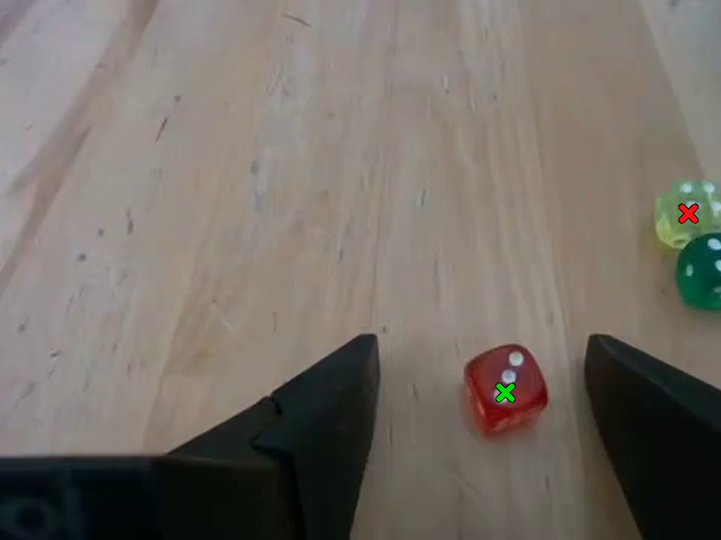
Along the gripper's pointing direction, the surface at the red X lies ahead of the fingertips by 2.5 cm.
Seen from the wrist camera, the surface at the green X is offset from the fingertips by 0.4 cm to the right.
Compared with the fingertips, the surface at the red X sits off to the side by 5.4 cm to the right.
